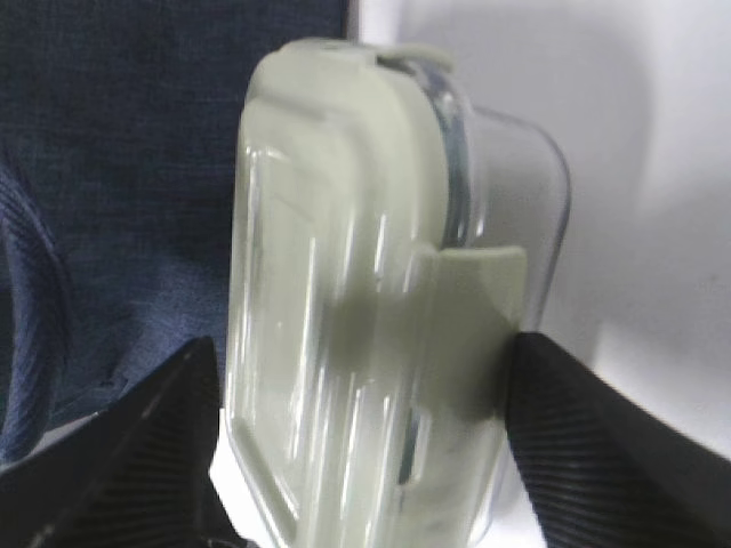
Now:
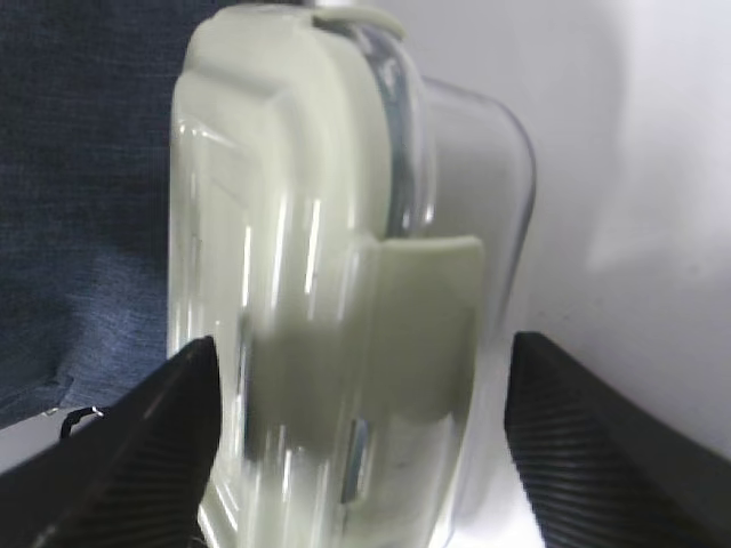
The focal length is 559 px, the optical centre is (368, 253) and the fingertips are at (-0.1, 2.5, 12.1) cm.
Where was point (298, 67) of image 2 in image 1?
[364, 100]
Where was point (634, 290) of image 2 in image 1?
[657, 294]
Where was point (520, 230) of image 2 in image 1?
[556, 240]
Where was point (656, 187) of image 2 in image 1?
[677, 201]
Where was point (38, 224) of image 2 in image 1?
[111, 235]
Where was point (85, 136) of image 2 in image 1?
[154, 156]
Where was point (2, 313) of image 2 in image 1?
[74, 317]
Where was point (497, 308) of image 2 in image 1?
[535, 312]
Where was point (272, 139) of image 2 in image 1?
[337, 163]
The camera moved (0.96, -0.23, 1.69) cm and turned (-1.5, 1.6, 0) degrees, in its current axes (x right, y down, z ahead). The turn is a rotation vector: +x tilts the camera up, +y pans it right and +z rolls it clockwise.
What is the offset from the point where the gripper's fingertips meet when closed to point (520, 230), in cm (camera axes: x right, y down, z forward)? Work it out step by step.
Match in image 1: (556, 240)
Lens distortion: small
With the camera's turn undone = (556, 240) rotated by (1.5, -1.6, 0) degrees = (539, 226)
Disparity in x = 539 − 520 = 19 px
Pixels from centre = 539 − 368 = 171 px
Depth = (focal length × move right − pixels from centre × move ahead) ÷ disparity = (559 × 0.96 − 171 × 1.69) ÷ 19 = (536.64 − 288.99) ÷ 19 = 247.65 ÷ 19 = 13.0 cm
Right of the camera = (x − centre x) × depth ÷ focal length = (520 − 368) × 13.0 ÷ 559 = 3.5 cm
Down from the camera = (y − centre y) × depth ÷ focal length = (230 − 253) × 13.0 ÷ 559 = -0.5 cm
From the fingertips = (right, down, depth) − fingertips = (3.5, -0.5, 13.0) − (-0.1, 2.5, 12.1) = (3.6, -3.0, 0.9) cm
Would closing now pinch that exact spot? no
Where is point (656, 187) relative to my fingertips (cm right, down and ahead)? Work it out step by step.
Match in image 1: (677, 201)
Lens distortion: small
With the camera's turn undone = (677, 201) rotated by (1.5, -1.6, 0) degrees = (658, 187)
Disparity in x = 658 − 656 = 2 px, too small to triangulate
Depth ≈ 11.0 cm
Right of the camera = (x − centre x) × depth ÷ focal length = (656 − 368) × 11.0 ÷ 559 = 5.7 cm
Down from the camera = (y − centre y) × depth ÷ focal length = (187 − 253) × 11.0 ÷ 559 = -1.3 cm
From the fingertips = (right, down, depth) − fingertips = (5.7, -1.3, 11.0) − (-0.1, 2.5, 12.1) = (5.8, -3.8, -1.1) cm
Would closing now pinch that exact spot? no
